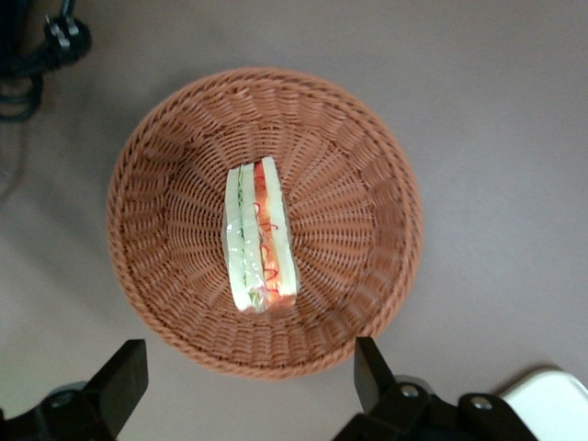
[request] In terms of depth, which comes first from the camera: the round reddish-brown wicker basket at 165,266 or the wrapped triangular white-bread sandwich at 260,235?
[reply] The wrapped triangular white-bread sandwich.
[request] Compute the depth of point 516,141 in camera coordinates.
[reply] 13.6 inches.
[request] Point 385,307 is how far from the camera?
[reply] 13.0 inches.
